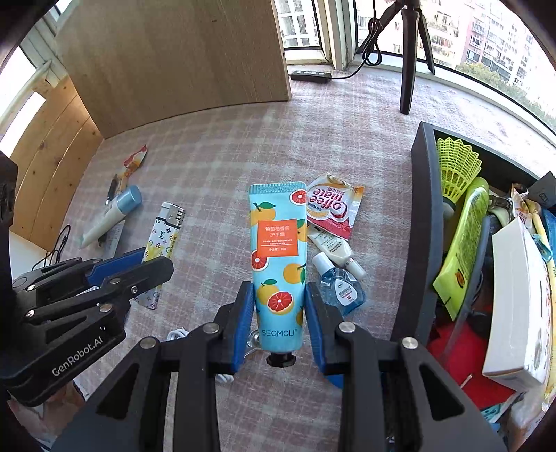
From the viewpoint of this photo, the spot at pixel (222, 228) is 0.216m away.
The distance separating the spot at pixel (98, 265) and the spot at pixel (243, 208) is roughly 0.150m.
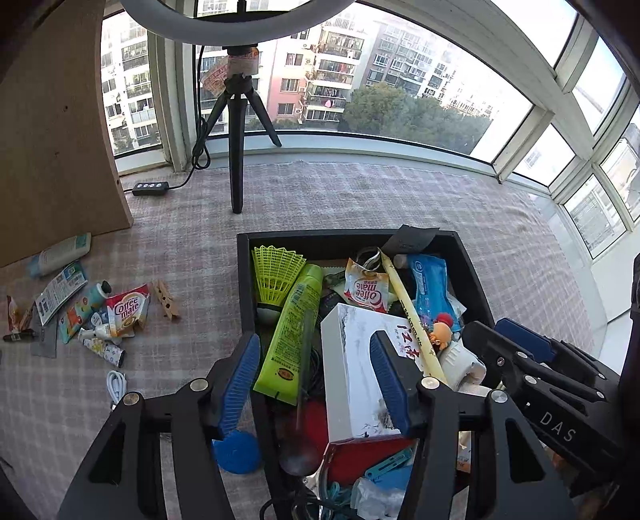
From the viewpoint of this photo, the spot at pixel (438, 316) is 0.254m away.
The distance separating the spot at pixel (443, 329) and the spot at pixel (497, 361) is roughly 0.140m.
